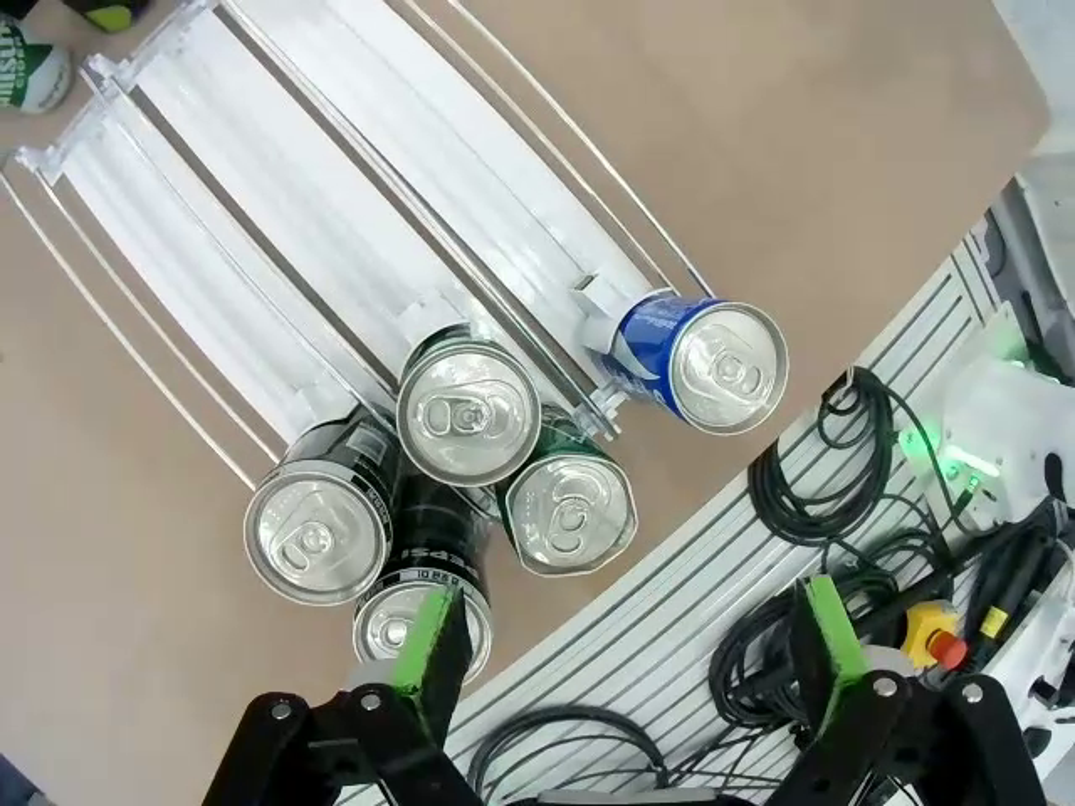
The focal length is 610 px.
Q: Width of the green can at (568,512) please.
A: roughly 4.9 centimeters
Q: What is the depth value of the green can at (568,512)?
A: roughly 22.4 centimeters
Q: How far back from the lens is the blue can at (707,360)?
A: roughly 22.2 centimeters
